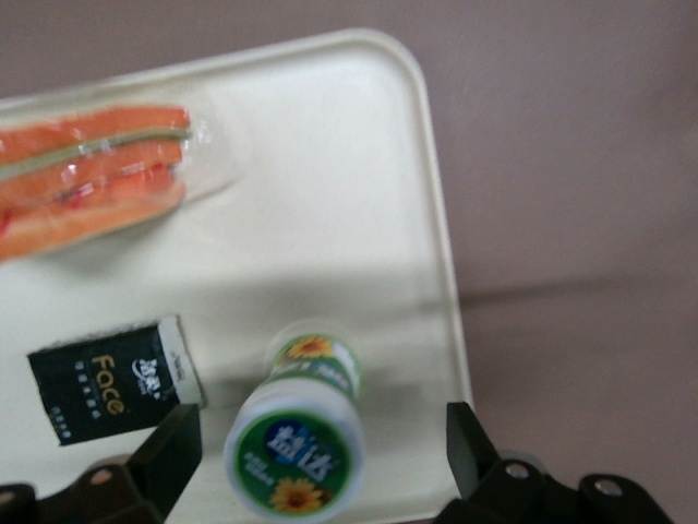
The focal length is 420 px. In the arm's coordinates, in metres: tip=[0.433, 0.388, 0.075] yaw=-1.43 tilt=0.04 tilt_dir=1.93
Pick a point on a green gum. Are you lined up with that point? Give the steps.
Green gum: at (297, 431)
Going straight down, the gripper lands at: (328, 400)
Offset right in the picture ~ -0.012 m
Offset up in the picture ~ -0.009 m
Picture right, in the arm's axes = (cos(yaw), sin(yaw)) = (cos(-1.43), sin(-1.43)) = (0.140, -0.990)
Picture up, in the arm's axes = (-sin(yaw), cos(yaw)) = (0.990, 0.140)
Move = offset right * picture right + offset up * picture up = -0.012 * (0.140, -0.990) + (-0.009) * (0.990, 0.140) = (-0.011, 0.011) m
Target = tip + move = (0.433, 0.388) + (-0.011, 0.011) = (0.422, 0.399) m
Length of the move = sqrt((-0.011)**2 + 0.011**2) = 0.016 m
Lined up (within 0.02 m)? 0.016 < 0.02, so yes
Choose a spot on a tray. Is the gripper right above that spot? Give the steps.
Tray: at (372, 228)
Going straight down, the gripper lands at: (328, 400)
Offset right in the picture ~ 0.017 m
Offset up in the picture ~ 0.060 m
Picture right, in the arm's axes = (cos(yaw), sin(yaw)) = (cos(-1.43), sin(-1.43)) = (0.140, -0.990)
Picture up, in the arm's axes = (-sin(yaw), cos(yaw)) = (0.990, 0.140)
Move = offset right * picture right + offset up * picture up = 0.017 * (0.140, -0.990) + 0.060 * (0.990, 0.140) = (0.062, -0.008) m
Target = tip + move = (0.433, 0.388) + (0.062, -0.008) = (0.495, 0.380) m
Length of the move = sqrt(0.062**2 + (-0.008)**2) = 0.063 m
Lined up (within 0.02 m)? 0.063 >= 0.02, so no
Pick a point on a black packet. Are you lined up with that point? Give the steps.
Black packet: at (116, 377)
Going straight down, the gripper lands at: (328, 400)
Offset right in the picture ~ -0.115 m
Offset up in the picture ~ -0.010 m (as if seen from straight overhead; perspective puts the point's pixel above the landing spot)
Picture right, in the arm's axes = (cos(yaw), sin(yaw)) = (cos(-1.43), sin(-1.43)) = (0.140, -0.990)
Picture up, in the arm's axes = (-sin(yaw), cos(yaw)) = (0.990, 0.140)
Move = offset right * picture right + offset up * picture up = -0.115 * (0.140, -0.990) + (-0.010) * (0.990, 0.140) = (-0.026, 0.112) m
Target = tip + move = (0.433, 0.388) + (-0.026, 0.112) = (0.407, 0.500) m
Length of the move = sqrt((-0.026)**2 + 0.112**2) = 0.115 m
Lined up (within 0.02 m)? 0.115 >= 0.02, so no
